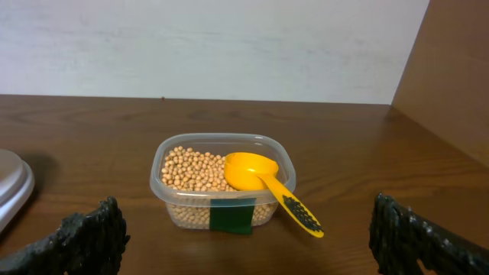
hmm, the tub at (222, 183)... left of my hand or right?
Left.
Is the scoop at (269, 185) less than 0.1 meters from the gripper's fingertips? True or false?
False.
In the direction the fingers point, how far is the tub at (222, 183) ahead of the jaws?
6.5 inches.
